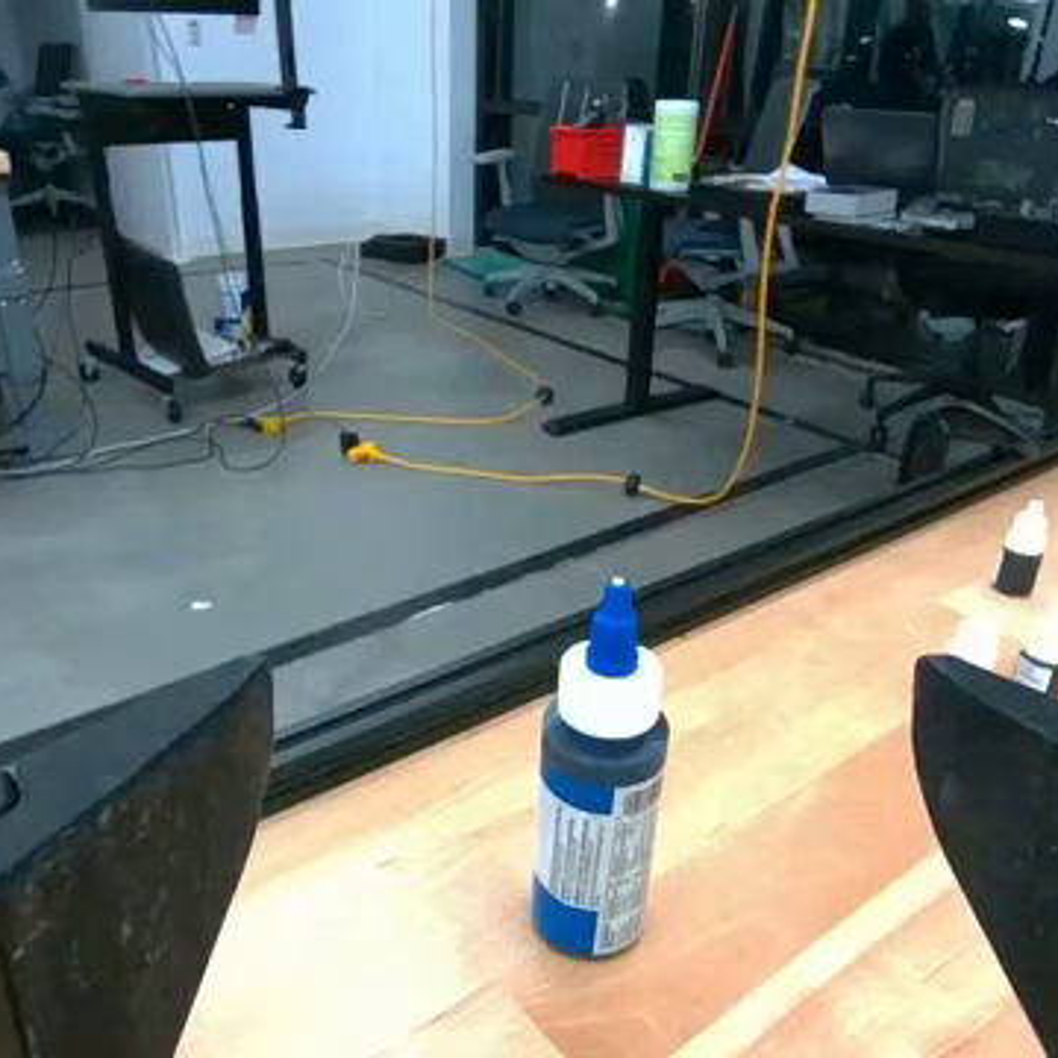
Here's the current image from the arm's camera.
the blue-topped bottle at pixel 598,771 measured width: 0.032 m
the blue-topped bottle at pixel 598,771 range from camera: 0.247 m
